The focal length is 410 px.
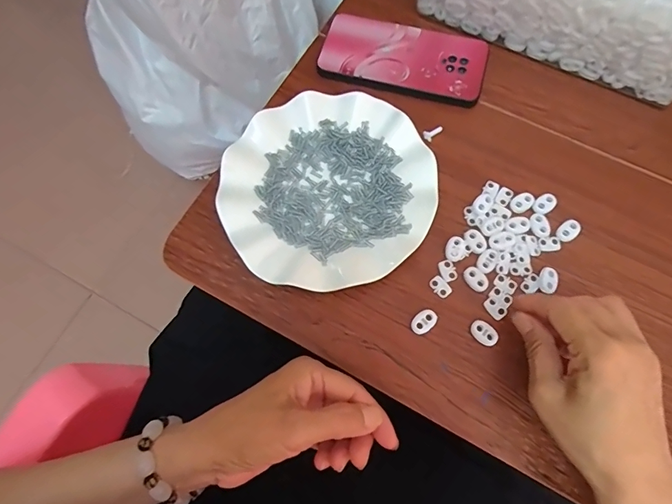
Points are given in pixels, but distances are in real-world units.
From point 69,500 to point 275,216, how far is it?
241 mm

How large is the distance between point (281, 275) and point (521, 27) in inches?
13.05

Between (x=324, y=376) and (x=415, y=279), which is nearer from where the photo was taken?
(x=324, y=376)

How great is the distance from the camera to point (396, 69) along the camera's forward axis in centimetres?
40.6

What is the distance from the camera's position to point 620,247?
1.108 ft

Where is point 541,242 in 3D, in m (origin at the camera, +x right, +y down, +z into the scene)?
(0.180, -0.008, 0.347)

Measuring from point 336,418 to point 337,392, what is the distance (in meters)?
0.027

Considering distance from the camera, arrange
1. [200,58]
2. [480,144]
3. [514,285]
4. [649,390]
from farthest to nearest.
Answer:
1. [200,58]
2. [480,144]
3. [514,285]
4. [649,390]

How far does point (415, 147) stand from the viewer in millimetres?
363

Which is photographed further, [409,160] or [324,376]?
[409,160]

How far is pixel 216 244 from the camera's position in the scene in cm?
36.5

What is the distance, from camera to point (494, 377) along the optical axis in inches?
12.45

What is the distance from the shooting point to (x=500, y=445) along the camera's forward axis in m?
0.300

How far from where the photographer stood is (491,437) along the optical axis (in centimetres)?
30.3

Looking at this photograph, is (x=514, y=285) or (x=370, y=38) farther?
(x=370, y=38)

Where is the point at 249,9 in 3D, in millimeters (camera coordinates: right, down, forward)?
(-127, -360, 619)

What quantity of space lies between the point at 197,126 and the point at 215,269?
43.9cm

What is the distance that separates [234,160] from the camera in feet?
1.223

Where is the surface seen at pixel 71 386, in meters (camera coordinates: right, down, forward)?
(-0.238, 0.122, 0.389)

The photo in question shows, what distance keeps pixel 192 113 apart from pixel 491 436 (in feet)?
2.112

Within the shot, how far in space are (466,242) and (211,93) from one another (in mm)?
519

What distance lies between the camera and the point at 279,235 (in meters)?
0.356

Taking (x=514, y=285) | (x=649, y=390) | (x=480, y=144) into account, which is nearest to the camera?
(x=649, y=390)
